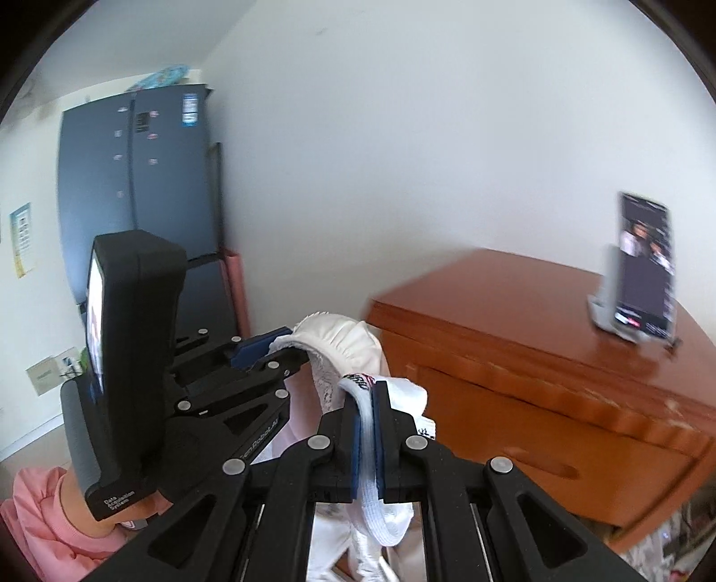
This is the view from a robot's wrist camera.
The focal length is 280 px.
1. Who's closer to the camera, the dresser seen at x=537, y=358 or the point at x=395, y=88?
The dresser seen at x=537, y=358.
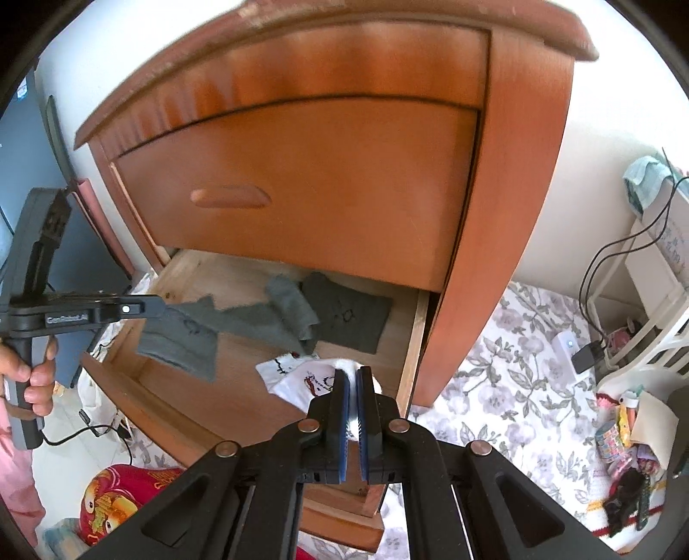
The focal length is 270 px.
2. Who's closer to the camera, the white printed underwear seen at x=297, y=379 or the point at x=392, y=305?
The white printed underwear seen at x=297, y=379.
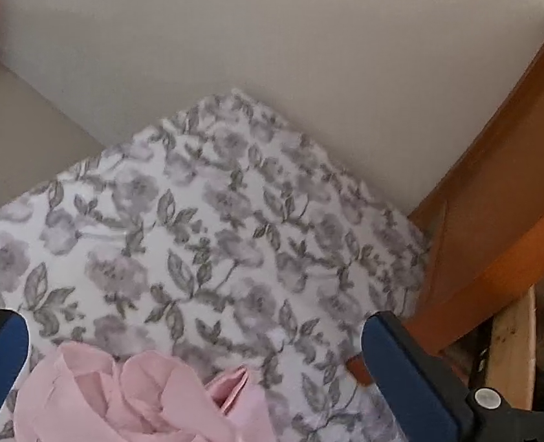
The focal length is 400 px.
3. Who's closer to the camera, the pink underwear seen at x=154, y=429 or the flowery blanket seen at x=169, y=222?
The pink underwear.
